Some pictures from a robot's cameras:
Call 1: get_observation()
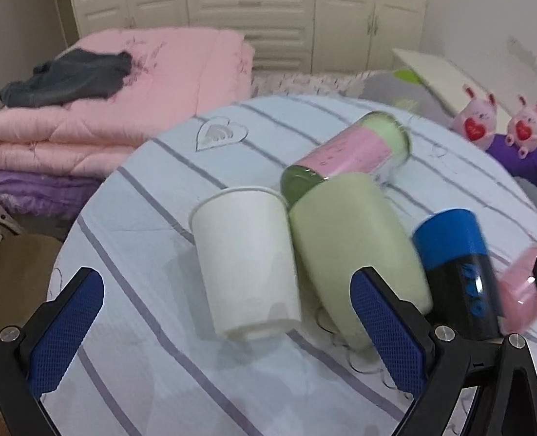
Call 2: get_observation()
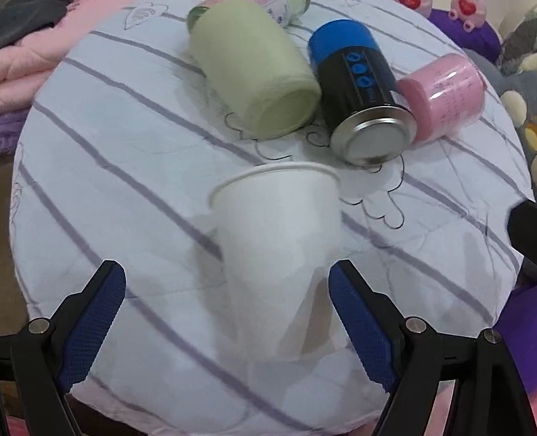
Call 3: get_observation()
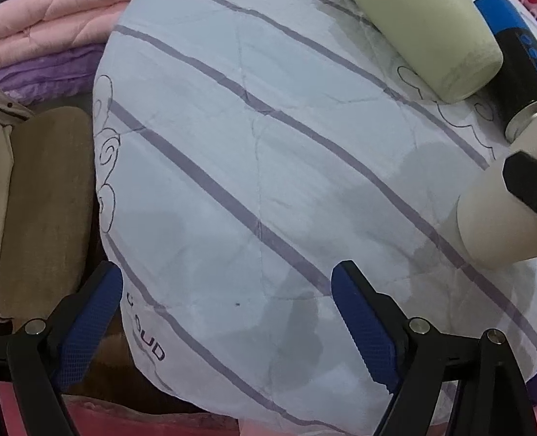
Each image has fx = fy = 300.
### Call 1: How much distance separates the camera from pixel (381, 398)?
6.6 inches

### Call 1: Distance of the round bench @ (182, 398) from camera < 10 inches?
Yes

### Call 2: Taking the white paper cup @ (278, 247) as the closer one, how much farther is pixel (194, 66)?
5.2 inches

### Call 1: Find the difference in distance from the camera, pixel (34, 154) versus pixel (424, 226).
19.1 inches

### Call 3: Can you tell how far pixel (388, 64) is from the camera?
7.3 inches

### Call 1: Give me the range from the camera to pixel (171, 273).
8.9 inches

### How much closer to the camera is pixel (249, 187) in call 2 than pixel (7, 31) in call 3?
14.0 inches

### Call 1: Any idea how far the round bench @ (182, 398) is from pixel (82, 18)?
87.4 inches

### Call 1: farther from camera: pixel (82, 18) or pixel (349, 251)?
Pixel (82, 18)

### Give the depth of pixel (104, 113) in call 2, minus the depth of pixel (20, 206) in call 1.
-21.3 inches

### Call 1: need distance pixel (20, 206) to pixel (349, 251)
42.5 inches

